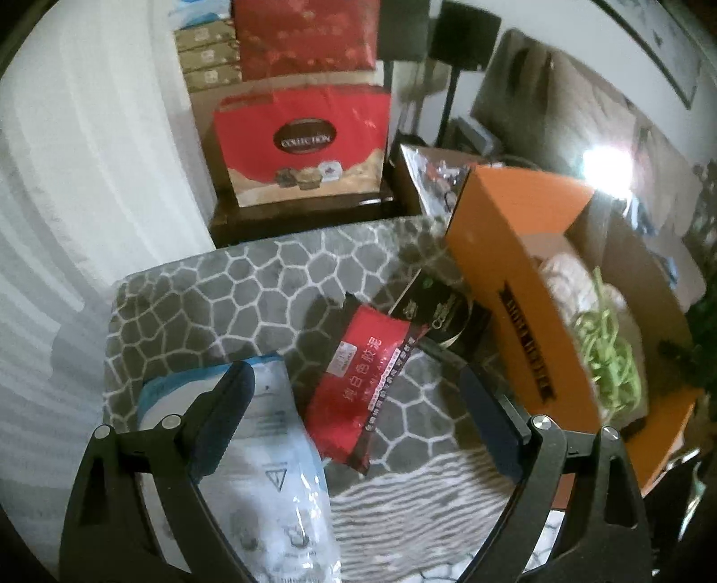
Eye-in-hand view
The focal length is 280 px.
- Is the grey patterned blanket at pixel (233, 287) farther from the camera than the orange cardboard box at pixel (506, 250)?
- yes
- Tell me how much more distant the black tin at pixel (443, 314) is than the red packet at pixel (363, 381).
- 46mm
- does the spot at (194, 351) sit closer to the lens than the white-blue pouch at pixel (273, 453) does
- no
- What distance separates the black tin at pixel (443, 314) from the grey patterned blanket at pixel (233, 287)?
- 187mm
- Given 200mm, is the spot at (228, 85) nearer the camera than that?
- no
